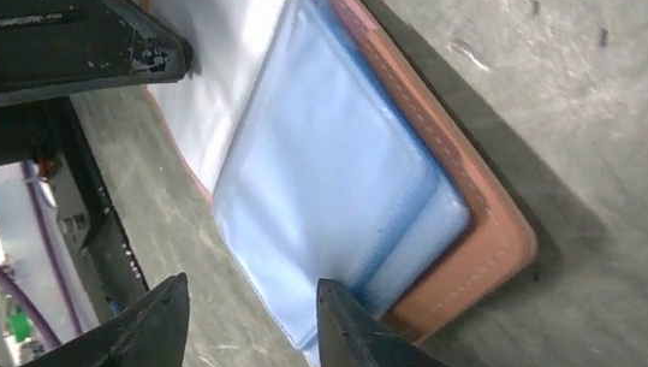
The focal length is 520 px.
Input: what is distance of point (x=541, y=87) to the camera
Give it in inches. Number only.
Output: 4
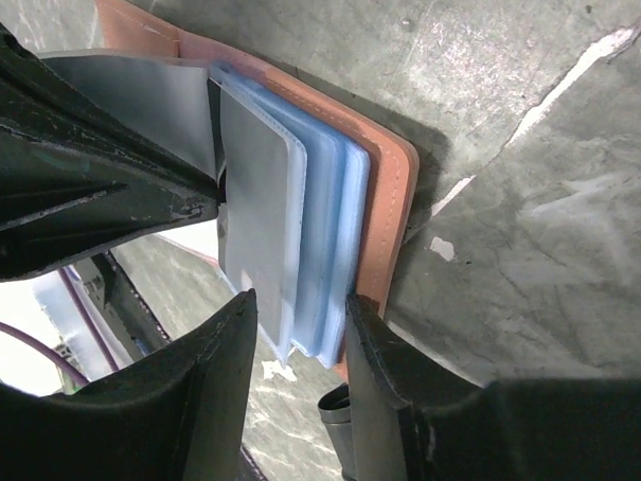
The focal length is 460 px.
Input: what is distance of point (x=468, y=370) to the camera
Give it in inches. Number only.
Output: 5
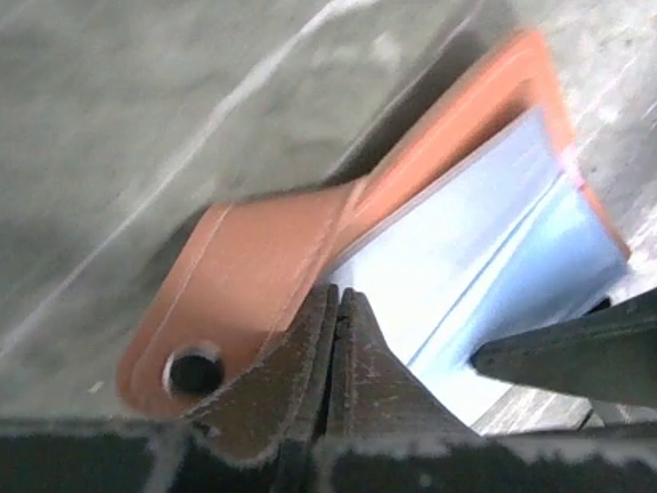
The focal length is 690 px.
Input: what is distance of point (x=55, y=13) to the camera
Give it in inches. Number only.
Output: 3
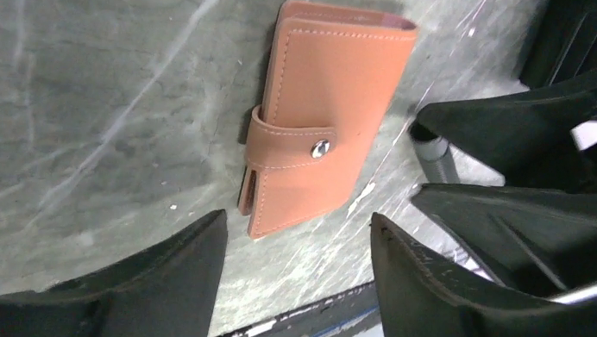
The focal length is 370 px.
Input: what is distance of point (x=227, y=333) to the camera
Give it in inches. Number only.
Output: 11
